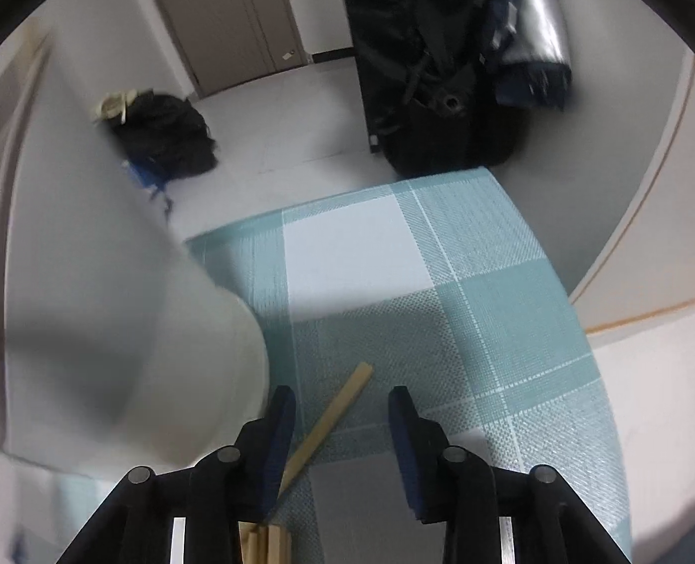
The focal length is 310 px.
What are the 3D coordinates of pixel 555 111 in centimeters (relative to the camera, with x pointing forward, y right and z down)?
(22.3, 20.7, -17.9)

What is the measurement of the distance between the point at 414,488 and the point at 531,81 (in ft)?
0.937

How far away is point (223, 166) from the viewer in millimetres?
1105

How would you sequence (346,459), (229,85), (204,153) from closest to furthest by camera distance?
(346,459) → (204,153) → (229,85)

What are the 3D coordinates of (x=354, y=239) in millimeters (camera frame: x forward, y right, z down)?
(177, 4, -24)

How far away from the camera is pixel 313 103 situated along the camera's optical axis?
4.300 feet

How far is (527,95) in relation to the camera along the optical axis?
0.197 metres

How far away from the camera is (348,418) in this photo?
4.74 inches

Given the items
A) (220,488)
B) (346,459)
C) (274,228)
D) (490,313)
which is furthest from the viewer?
(274,228)

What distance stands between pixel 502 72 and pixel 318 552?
1.129ft

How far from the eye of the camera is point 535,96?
0.193 m

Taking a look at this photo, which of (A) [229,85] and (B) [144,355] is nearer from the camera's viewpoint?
(B) [144,355]

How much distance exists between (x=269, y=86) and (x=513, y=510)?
214.8 cm

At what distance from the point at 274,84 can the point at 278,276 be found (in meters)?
2.000

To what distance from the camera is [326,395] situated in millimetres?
128

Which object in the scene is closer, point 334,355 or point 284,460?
point 284,460

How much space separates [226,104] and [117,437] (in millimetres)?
2085

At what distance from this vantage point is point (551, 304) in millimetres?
131

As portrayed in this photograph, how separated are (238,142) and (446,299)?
1347 millimetres

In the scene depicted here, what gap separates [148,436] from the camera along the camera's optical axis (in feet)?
0.224

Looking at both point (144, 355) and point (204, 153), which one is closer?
point (144, 355)

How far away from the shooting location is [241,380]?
4.39 inches

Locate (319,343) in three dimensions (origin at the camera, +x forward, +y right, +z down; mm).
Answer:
(144, -13, 29)
